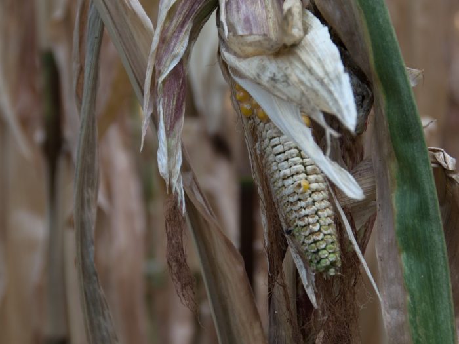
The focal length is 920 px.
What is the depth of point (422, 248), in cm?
64.1
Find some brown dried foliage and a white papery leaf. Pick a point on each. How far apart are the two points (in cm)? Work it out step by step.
Brown dried foliage: at (179, 254), depth ≈ 73.0 cm
White papery leaf: at (303, 74), depth ≈ 61.7 cm
Offset in the image plane ≈ 15.9 cm
Depth offset = 73.0 - 61.7 = 11.3 cm
Distance = √(offset in the image plane² + depth offset²) = √(15.9² + 11.3²) = 19.5 cm
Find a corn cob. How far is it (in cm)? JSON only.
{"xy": [295, 189], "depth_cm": 63.7}
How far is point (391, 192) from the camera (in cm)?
65.3
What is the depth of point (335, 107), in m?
0.600
